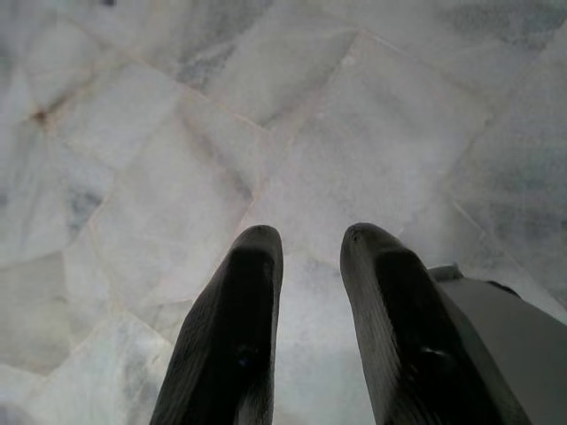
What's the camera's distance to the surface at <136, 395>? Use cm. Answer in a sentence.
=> The camera is separated from the surface at <136, 395> by 75.7cm.
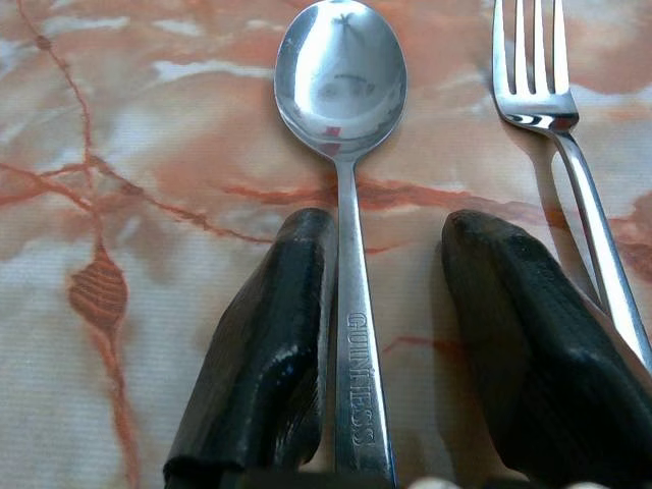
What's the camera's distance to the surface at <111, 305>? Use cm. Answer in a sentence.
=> The camera is separated from the surface at <111, 305> by 10.3cm.
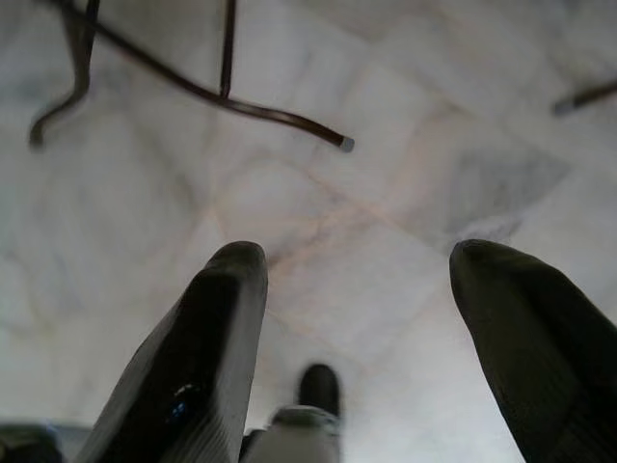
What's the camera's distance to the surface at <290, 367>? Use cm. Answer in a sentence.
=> The camera is separated from the surface at <290, 367> by 63.5cm.
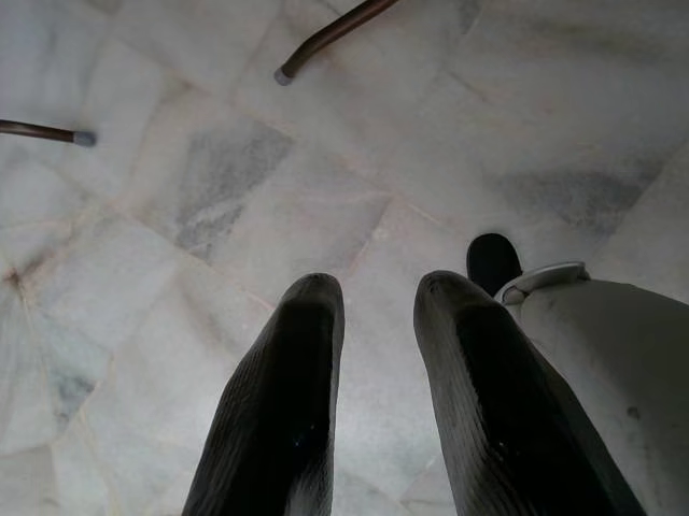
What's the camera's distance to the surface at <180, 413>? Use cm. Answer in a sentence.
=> The camera is separated from the surface at <180, 413> by 75.0cm.
